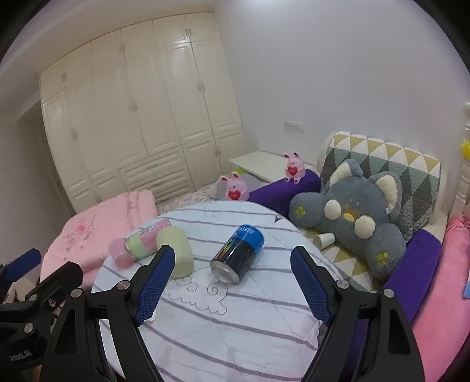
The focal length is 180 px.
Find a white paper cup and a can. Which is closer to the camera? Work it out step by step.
White paper cup: at (322, 240), depth ≈ 71.7 cm
Can: at (232, 261), depth ≈ 29.8 cm
Depths: 29.8 < 71.7
Closer to the camera: can
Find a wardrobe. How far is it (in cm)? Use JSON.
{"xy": [141, 107], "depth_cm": 160.6}
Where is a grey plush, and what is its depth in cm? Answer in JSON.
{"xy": [358, 194], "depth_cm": 61.4}
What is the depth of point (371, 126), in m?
0.71
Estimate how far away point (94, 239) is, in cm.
86.9
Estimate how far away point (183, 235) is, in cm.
39.5
